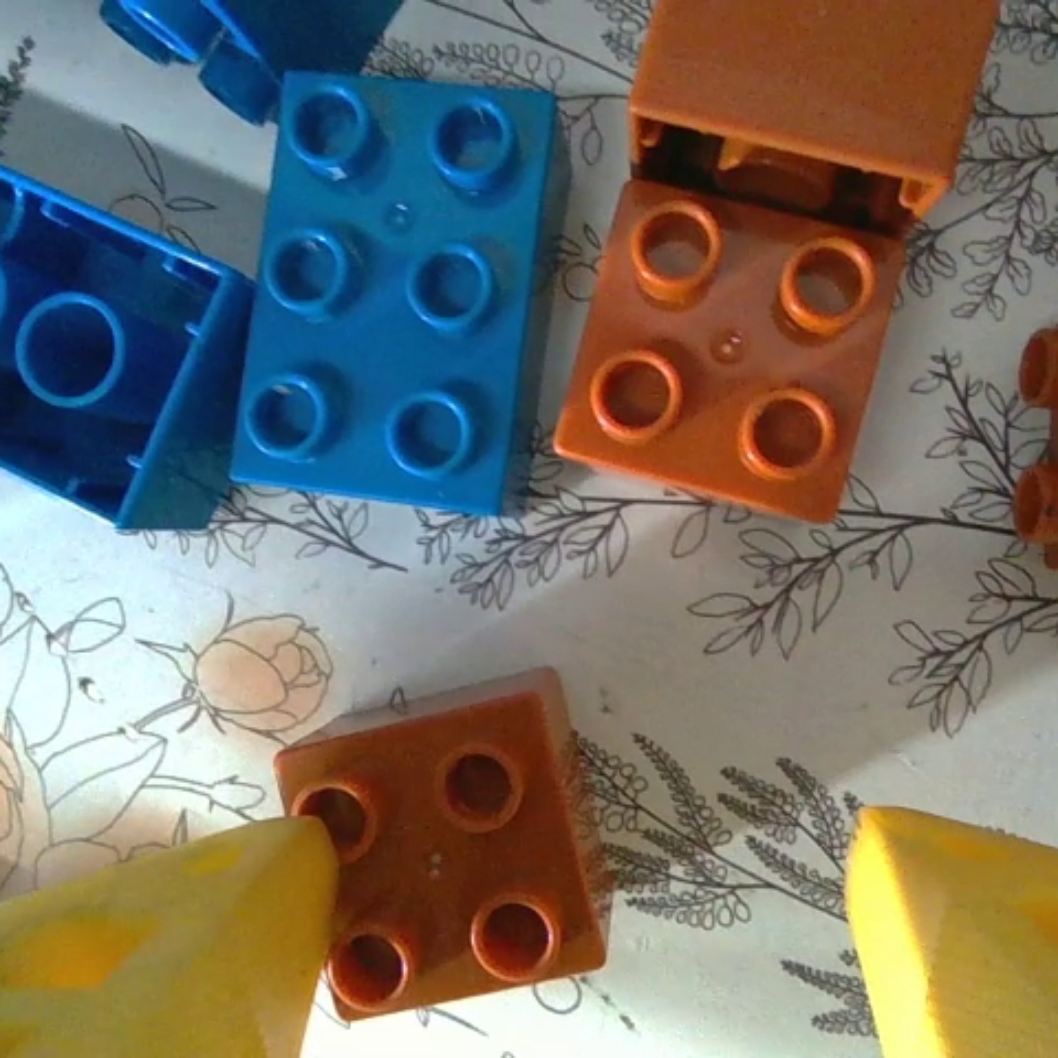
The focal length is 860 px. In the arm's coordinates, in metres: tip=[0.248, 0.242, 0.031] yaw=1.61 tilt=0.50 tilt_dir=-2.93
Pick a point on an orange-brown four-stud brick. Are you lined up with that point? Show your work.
Orange-brown four-stud brick: at (735, 366)
Going straight down, the gripper lands at: (588, 856)
Gap right in the image ≈ 0.017 m
Gap up in the image ≈ 0.051 m
Image right, in the arm's axes = (cos(yaw), sin(yaw)) = (cos(1.61), sin(1.61)) = (-0.039, 0.999)
Image up, in the arm's axes = (-sin(yaw), cos(yaw)) = (-0.999, -0.039)
Move = gap right × image right + gap up × image up = 0.017 × (-0.039, 0.999) + 0.051 × (-0.999, -0.039) = (-0.052, 0.015) m
Target = tip + move = (0.248, 0.242) + (-0.052, 0.015) = (0.196, 0.257) m
Length of the move = √((-0.052)² + 0.015²) = 0.054 m
Lined up (within 0.02 m)? 0.054 ≥ 0.02, so no
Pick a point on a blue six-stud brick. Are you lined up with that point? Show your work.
Blue six-stud brick: at (395, 287)
Going straight down, the gripper lands at: (588, 856)
Gap right in the image ≈ -0.020 m
Gap up in the image ≈ 0.062 m
Image right, in the arm's axes = (cos(yaw), sin(yaw)) = (cos(1.61), sin(1.61)) = (-0.039, 0.999)
Image up, in the arm's axes = (-sin(yaw), cos(yaw)) = (-0.999, -0.039)
Move = gap right × image right + gap up × image up = -0.020 × (-0.039, 0.999) + 0.062 × (-0.999, -0.039) = (-0.061, -0.022) m
Target = tip + move = (0.248, 0.242) + (-0.061, -0.022) = (0.187, 0.220) m
Length of the move = √((-0.061)² + (-0.022)²) = 0.065 m
Lined up (within 0.02 m)? 0.065 ≥ 0.02, so no
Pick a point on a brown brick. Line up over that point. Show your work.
Brown brick: at (450, 867)
Going straight down, the gripper lands at: (588, 856)
Gap right in the image ≈ -0.015 m
Gap up in the image ≈ -0.001 m
Image right, in the arm's axes = (cos(yaw), sin(yaw)) = (cos(1.61), sin(1.61)) = (-0.039, 0.999)
Image up, in the arm's axes = (-sin(yaw), cos(yaw)) = (-0.999, -0.039)
Move = gap right × image right + gap up × image up = -0.015 × (-0.039, 0.999) + (-0.001) × (-0.999, -0.039) = (0.002, -0.015) m
Target = tip + move = (0.248, 0.242) + (0.002, -0.015) = (0.250, 0.227) m
Length of the move = √(0.002² + (-0.015)²) = 0.015 m
Already lined up (within 0.02 m)? 0.015 < 0.02, so yes
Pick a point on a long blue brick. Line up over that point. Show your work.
Long blue brick: at (9, 309)
Going straight down, the gripper lands at: (588, 856)
Gap right in the image ≈ -0.065 m
Gap up in the image ≈ 0.062 m
Image right, in the arm's axes = (cos(yaw), sin(yaw)) = (cos(1.61), sin(1.61)) = (-0.039, 0.999)
Image up, in the arm's axes = (-sin(yaw), cos(yaw)) = (-0.999, -0.039)
Move = gap right × image right + gap up × image up = -0.065 × (-0.039, 0.999) + 0.062 × (-0.999, -0.039) = (-0.059, -0.067) m
Target = tip + move = (0.248, 0.242) + (-0.059, -0.067) = (0.189, 0.175) m
Length of the move = √((-0.059)² + (-0.067)²) = 0.089 m
Already lined up (within 0.02 m)? 0.089 ≥ 0.02, so no
